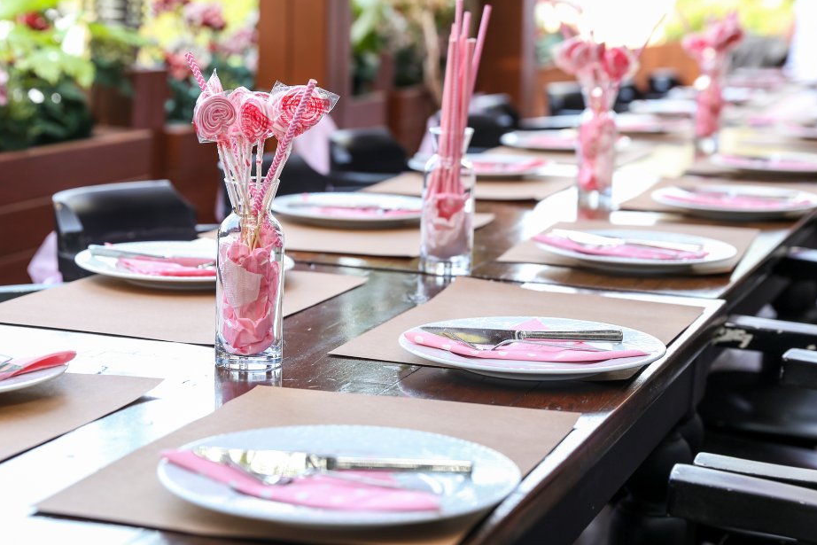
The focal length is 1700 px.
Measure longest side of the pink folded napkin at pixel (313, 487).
I'd say 20 cm.
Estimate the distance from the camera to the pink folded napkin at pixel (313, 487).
The camera is 121 cm from the pink folded napkin at pixel (313, 487).
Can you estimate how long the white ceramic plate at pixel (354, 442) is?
Roughly 26 cm.
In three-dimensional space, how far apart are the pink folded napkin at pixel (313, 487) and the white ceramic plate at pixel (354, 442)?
It comes to 10 cm.
